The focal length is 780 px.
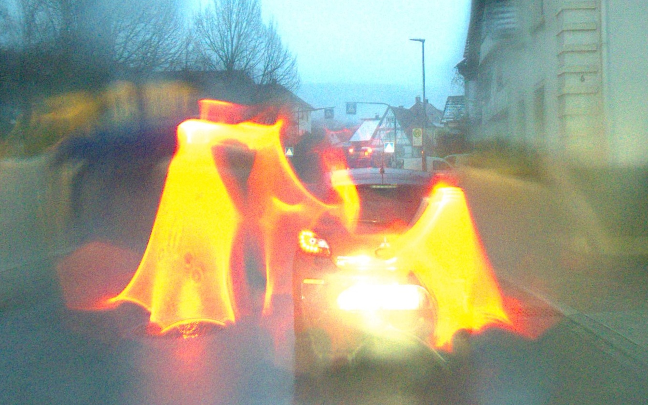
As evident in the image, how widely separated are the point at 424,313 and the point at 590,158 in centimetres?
910

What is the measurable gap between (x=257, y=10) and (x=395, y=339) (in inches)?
1621

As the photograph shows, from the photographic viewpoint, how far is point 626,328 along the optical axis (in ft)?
23.3

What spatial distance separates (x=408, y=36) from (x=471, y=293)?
2056 millimetres

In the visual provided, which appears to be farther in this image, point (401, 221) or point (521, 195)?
point (521, 195)

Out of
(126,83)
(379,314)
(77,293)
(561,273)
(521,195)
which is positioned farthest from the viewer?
(126,83)

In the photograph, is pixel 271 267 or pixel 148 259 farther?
pixel 148 259

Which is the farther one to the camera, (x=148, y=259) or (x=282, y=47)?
(x=282, y=47)

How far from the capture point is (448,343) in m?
6.41

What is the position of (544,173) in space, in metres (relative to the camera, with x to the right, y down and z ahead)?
(4.82, -0.60, 16.75)

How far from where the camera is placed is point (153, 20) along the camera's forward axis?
2569 centimetres

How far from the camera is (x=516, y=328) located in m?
7.13

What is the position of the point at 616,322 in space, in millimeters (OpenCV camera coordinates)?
(2794, 1095, 7359)

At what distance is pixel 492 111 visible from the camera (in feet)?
90.3

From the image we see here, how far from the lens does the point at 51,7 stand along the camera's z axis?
25842 mm

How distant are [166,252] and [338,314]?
8.36 meters

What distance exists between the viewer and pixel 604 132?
1416 centimetres

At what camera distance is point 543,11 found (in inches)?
677

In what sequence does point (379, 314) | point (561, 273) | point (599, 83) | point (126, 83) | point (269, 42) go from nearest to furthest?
point (379, 314) → point (561, 273) → point (599, 83) → point (126, 83) → point (269, 42)

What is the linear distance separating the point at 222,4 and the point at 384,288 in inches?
1577

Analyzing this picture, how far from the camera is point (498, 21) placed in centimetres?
2304

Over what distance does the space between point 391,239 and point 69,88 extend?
2186 cm

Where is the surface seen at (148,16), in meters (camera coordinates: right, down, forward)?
(-5.69, -5.76, 25.35)
